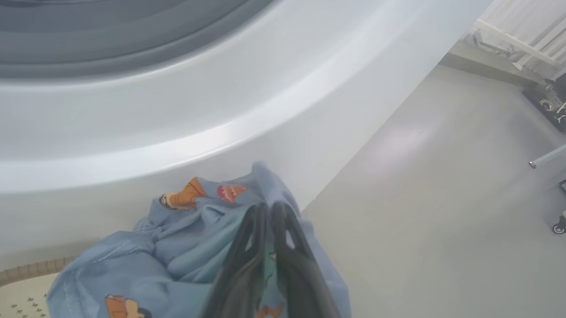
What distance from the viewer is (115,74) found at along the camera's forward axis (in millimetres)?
162

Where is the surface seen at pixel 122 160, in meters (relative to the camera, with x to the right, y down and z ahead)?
(-0.120, 0.001, 0.209)

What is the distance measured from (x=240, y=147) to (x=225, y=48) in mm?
85

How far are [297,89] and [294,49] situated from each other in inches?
1.32

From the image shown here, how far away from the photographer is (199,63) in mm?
173

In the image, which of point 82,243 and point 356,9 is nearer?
point 356,9

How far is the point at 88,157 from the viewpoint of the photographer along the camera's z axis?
0.198 metres

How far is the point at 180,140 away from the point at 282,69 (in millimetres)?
94

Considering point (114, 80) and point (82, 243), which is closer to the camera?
point (114, 80)

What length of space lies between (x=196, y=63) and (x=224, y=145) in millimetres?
74

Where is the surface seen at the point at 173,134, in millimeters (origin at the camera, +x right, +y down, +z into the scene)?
(-82, -18, 213)

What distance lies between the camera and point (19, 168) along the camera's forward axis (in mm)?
180

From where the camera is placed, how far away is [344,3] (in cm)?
17.3

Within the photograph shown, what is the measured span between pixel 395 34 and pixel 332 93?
5.8 centimetres

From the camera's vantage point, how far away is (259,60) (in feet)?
0.615

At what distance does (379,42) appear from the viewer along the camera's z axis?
0.198 meters

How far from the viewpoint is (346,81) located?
213mm

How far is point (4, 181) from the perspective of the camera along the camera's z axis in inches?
7.04

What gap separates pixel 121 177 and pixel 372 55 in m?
0.205

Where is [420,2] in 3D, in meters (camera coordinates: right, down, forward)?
(0.087, -0.100, 0.181)
